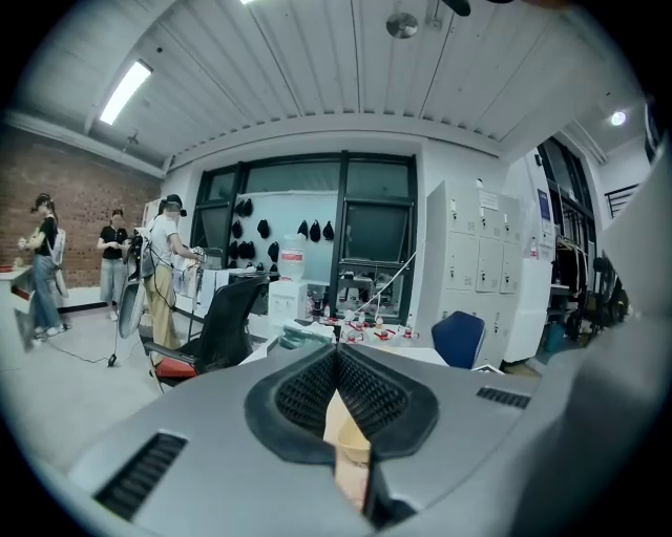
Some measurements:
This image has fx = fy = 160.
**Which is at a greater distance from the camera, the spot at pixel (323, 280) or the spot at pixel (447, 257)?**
The spot at pixel (323, 280)

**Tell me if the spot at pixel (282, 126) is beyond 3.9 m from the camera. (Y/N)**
N

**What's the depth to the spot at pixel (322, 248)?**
Approximately 2.43 m

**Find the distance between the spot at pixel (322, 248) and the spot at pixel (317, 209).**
Approximately 0.64 m

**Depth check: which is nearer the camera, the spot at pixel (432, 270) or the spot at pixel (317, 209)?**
The spot at pixel (432, 270)

